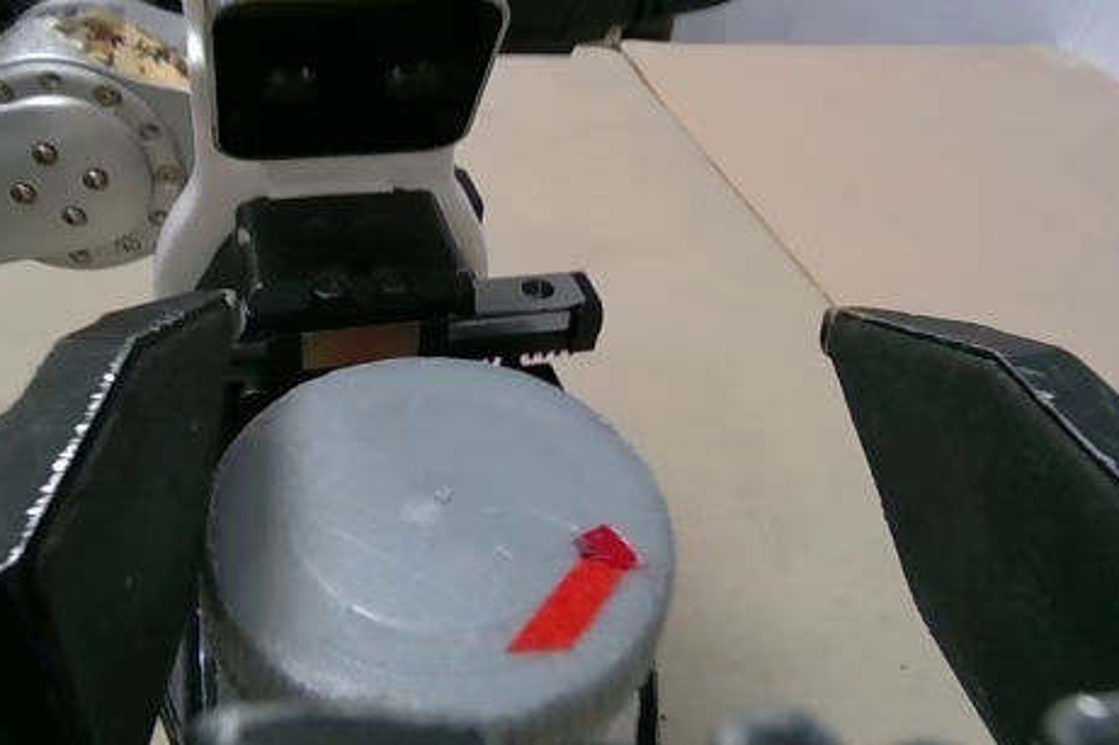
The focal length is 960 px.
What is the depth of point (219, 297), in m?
0.10
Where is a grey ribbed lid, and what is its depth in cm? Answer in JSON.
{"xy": [406, 505], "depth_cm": 9.3}
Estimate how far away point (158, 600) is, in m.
0.08
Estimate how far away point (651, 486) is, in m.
0.10
